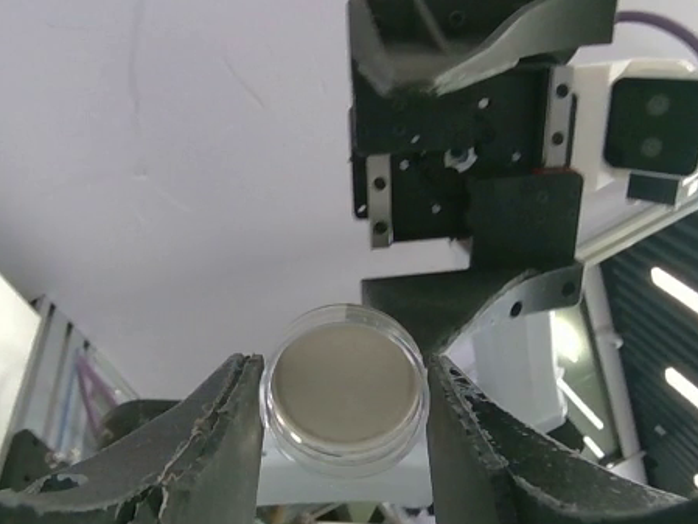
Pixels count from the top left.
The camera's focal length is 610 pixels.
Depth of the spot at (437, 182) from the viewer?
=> It's roughly 27.3 cm from the lens.
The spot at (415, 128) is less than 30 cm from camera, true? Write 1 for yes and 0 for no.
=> 1
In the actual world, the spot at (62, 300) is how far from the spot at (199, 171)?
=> It's about 21.5 cm.
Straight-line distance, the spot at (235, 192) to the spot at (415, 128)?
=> 45.1 cm
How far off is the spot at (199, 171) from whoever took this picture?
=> Its depth is about 65.4 cm.
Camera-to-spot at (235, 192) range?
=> Depth: 67.5 cm.
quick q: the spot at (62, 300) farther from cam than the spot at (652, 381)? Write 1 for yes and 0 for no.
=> 0
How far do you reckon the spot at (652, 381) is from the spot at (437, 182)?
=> It's about 429.9 cm.
